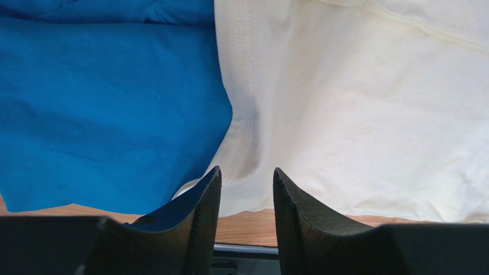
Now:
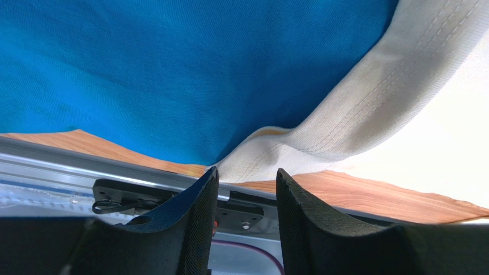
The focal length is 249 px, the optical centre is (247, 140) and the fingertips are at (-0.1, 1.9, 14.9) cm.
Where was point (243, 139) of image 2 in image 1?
[180, 187]
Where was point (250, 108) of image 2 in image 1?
[179, 166]
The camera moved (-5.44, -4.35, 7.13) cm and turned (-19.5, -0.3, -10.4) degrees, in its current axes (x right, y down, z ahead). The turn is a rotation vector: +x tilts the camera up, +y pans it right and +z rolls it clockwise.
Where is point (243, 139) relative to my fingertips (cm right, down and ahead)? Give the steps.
In image 1: (180, 187)
Lens distortion: small
Corrected for the turn = (180, 187) rotated by (19.5, 0.3, 10.4) degrees = (182, 89)
Shift in x = 182 − 243 = -61 px
Pixels from centre = 182 − 247 = -65 px
Depth = (focal length × move right − pixels from centre × move ahead) / shift = (249 × (-5.44) − (-65) × 7.13) / (-61) = (-1354.56 − (-463.45)) / (-61) = -891.11 / (-61) = 14.6 cm
Right of the camera = (x − centre x) × depth / focal length = (243 − 247) × 14.6 / 249 = -0.2 cm
Down from the camera = (y − centre y) × depth / focal length = (139 − 140) × 14.6 / 249 = -0.1 cm
From the fingertips = (right, down, depth) − fingertips = (-0.2, -0.1, 14.6) − (-0.1, 1.9, 14.9) = (-0.1, -2.0, -0.3) cm
Would the fingertips close on that exact spot? maybe
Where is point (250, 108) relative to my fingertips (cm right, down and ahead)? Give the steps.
In image 1: (179, 166)
Lens distortion: small
Corrected for the turn = (179, 166) rotated by (19.5, 0.3, 10.4) degrees = (182, 67)
Shift in x = 182 − 250 = -68 px
Pixels from centre = 182 − 247 = -65 px
Depth = (focal length × move right − pixels from centre × move ahead) / shift = (249 × (-5.44) − (-65) × 7.13) / (-68) = (-1354.56 − (-463.45)) / (-68) = -891.11 / (-68) = 13.1 cm
Right of the camera = (x − centre x) × depth / focal length = (250 − 247) × 13.1 / 249 = 0.2 cm
Down from the camera = (y − centre y) × depth / focal length = (108 − 140) × 13.1 / 249 = -1.7 cm
From the fingertips = (right, down, depth) − fingertips = (0.2, -1.7, 13.1) − (-0.1, 1.9, 14.9) = (0.3, -3.6, -1.8) cm
Would the fingertips close on that exact spot? no
